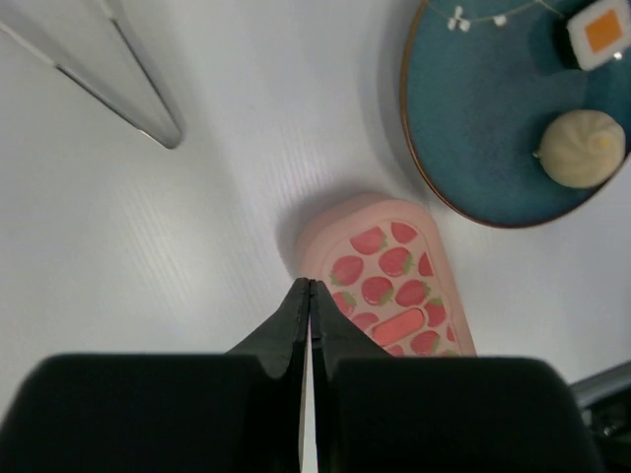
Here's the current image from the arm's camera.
### Which is further into the scene, the point at (482,164) or the point at (31,222)?
The point at (482,164)

### What depth would a depth sensor at the camera report for the point at (261,236)?
0.292 m

### what is distance of the point at (246,143) to the camera
0.271 m

### Let me know the depth of the point at (93,343).
0.287 m

### What's the depth of the point at (236,88) in this frame?
0.259 m

